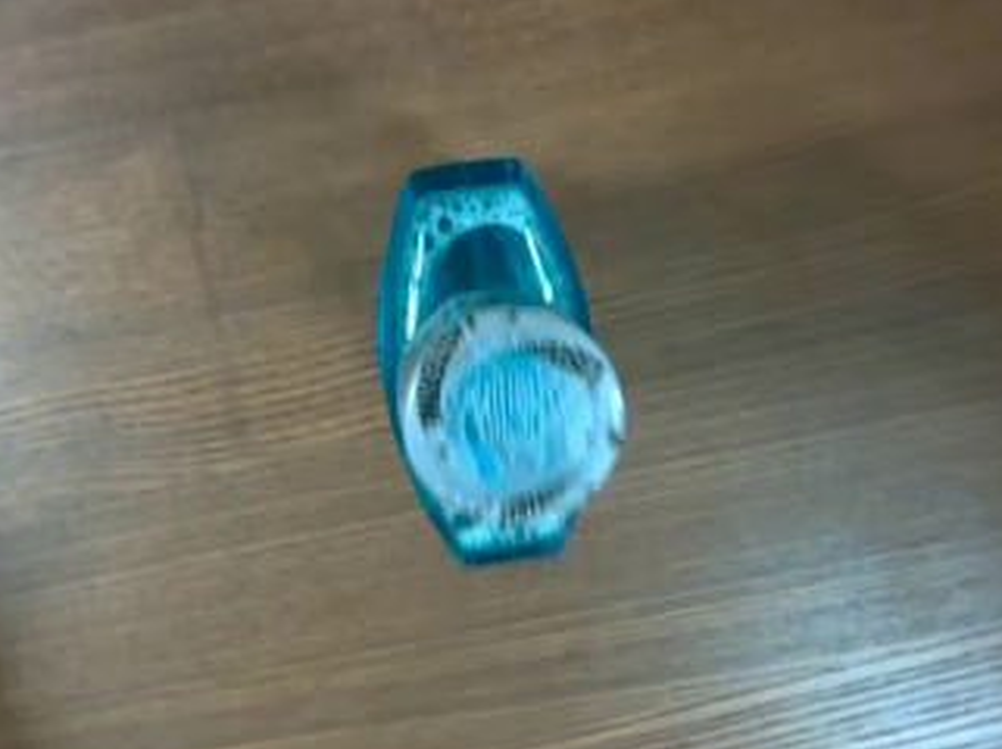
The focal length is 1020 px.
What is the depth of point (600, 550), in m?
0.328
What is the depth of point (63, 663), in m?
0.331
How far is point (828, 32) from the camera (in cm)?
29.6
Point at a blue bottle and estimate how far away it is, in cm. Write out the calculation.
Position in the image: (504, 391)
Endpoints: (386, 396), (587, 329)
Apparent span = sqrt((587 - 386)^2 + (396 - 329)^2) = 212 px
Real span: about 3.0 cm
Depth = focal length * real span / apparent span = 1020 * 3.0 / 212 = 14.4 cm
